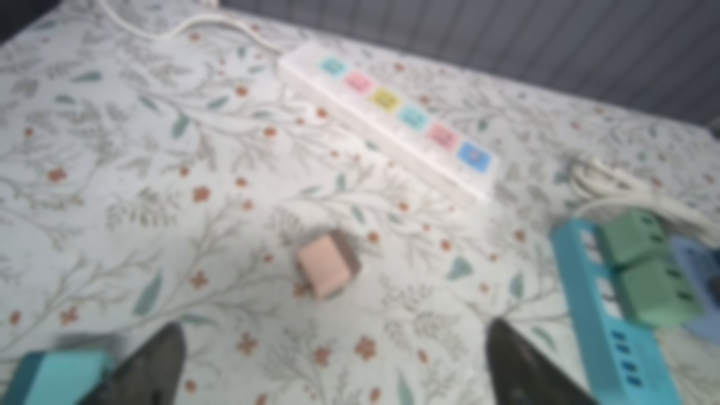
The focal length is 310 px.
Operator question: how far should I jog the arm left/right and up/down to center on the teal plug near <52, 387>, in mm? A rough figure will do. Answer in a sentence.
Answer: Shift 162 mm to the left and 101 mm down.
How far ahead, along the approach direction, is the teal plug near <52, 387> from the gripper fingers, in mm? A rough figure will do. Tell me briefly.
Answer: Roughly 45 mm.
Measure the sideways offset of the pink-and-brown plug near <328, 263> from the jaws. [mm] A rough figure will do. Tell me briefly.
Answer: Looks like 3 mm to the left.
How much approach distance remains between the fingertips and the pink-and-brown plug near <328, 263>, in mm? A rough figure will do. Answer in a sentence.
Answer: It's 132 mm.
